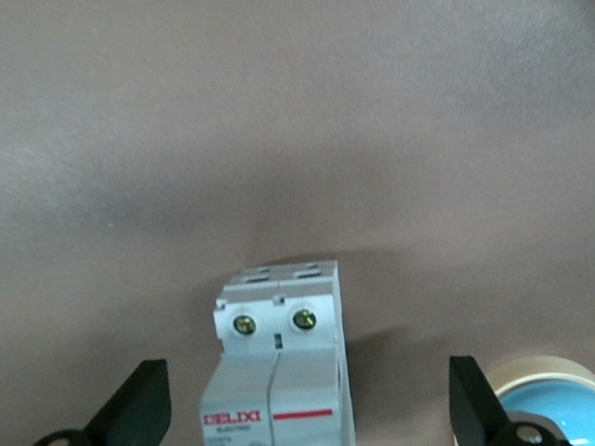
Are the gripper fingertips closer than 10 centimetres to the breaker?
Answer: Yes
